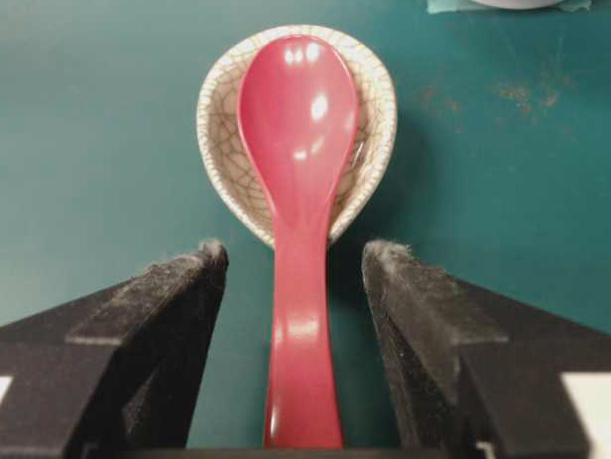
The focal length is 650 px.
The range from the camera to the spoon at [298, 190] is 19.7 centimeters.
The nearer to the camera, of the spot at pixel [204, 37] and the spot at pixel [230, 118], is the spot at pixel [230, 118].
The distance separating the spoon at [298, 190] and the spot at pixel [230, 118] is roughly 3.7 centimeters.
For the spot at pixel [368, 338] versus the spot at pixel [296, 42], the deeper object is the spot at pixel [296, 42].
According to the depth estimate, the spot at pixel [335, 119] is 21.4 centimeters from the camera.
